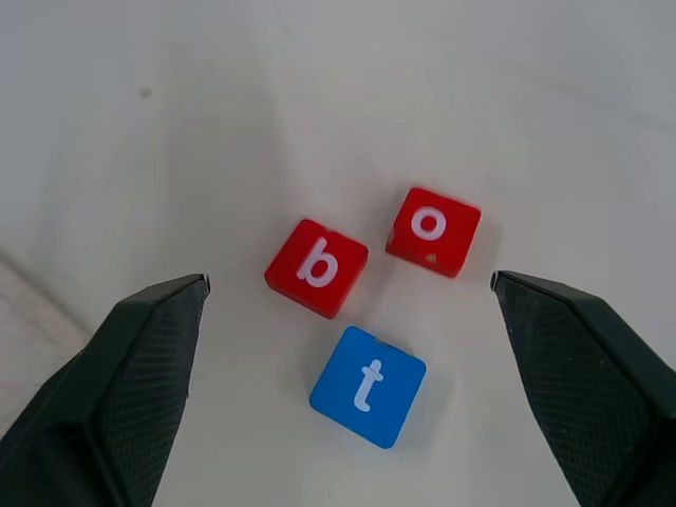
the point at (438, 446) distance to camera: 14.2 cm
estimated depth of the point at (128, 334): 6.8 cm
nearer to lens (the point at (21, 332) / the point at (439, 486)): the point at (439, 486)
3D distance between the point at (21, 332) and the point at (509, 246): 19.7 cm
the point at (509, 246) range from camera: 16.5 cm
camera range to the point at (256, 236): 17.9 cm
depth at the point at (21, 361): 15.9 cm
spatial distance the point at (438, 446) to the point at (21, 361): 15.9 cm
